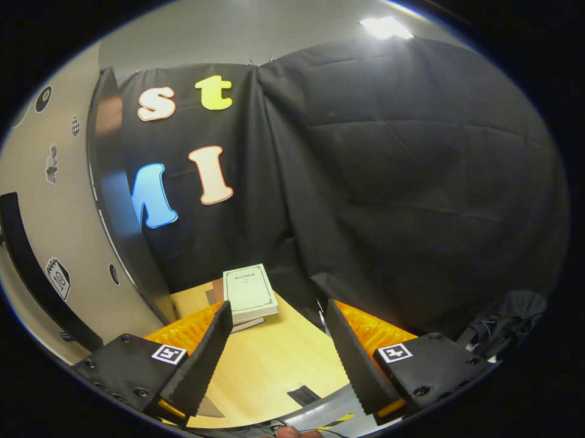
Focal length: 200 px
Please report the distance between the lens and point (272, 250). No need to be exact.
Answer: About 44 cm.
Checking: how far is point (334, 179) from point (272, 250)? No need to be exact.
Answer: About 22 cm.
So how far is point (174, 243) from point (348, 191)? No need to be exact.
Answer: About 34 cm.
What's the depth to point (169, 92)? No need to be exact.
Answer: About 25 cm.
